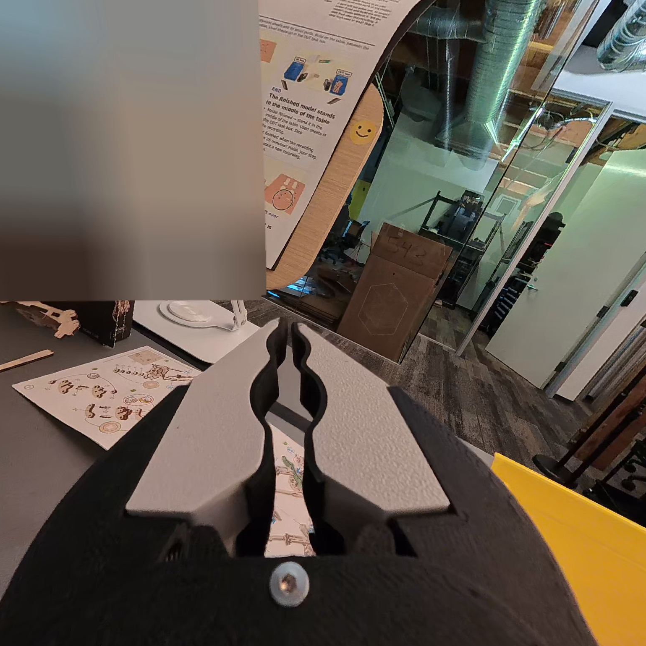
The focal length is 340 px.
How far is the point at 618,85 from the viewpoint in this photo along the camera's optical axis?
307.2cm

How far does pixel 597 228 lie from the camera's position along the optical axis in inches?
144.55

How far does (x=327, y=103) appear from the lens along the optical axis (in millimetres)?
363

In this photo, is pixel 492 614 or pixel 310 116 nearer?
pixel 492 614

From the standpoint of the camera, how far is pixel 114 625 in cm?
4.0

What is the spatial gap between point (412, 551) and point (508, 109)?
6.386 metres

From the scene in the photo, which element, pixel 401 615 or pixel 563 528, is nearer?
pixel 401 615

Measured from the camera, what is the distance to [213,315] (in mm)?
519

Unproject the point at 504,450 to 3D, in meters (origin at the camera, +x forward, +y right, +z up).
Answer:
(2.140, 1.104, -0.807)

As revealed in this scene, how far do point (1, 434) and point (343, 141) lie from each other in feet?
1.270

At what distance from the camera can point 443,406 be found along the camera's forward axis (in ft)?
7.897

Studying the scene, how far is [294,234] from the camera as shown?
1.164ft

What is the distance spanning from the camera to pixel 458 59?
4.438 m

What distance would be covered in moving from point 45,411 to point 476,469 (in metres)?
0.313

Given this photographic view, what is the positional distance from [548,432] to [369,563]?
3.270 metres

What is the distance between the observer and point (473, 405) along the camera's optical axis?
264.7 centimetres

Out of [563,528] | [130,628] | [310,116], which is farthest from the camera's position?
[310,116]

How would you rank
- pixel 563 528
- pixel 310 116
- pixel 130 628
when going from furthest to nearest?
pixel 310 116 → pixel 563 528 → pixel 130 628

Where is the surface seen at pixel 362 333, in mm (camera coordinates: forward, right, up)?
(2855, 307, -111)

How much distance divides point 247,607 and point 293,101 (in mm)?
423

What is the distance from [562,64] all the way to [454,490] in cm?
361.1

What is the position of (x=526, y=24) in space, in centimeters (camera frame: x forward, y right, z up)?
(331.7, 171.1, 253.1)

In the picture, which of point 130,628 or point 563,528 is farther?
point 563,528
